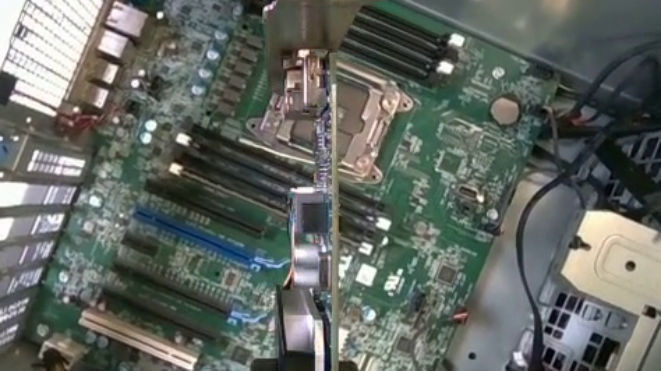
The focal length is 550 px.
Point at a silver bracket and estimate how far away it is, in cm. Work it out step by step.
Pixel: (622, 265)
Edges: (624, 308), (656, 231)
Span in the image = √((656 - 624)² + (308 - 231)²) = 83 px
Actual span ≈ 4.8 cm
Distance from the camera = focal length × actual span / span in the image = 550 × 4.8 / 83 = 31.8 cm
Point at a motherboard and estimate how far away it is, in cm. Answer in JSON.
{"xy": [170, 265], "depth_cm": 39.0}
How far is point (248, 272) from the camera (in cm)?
39.1
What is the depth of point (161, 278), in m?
0.389
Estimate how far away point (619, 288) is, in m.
0.312
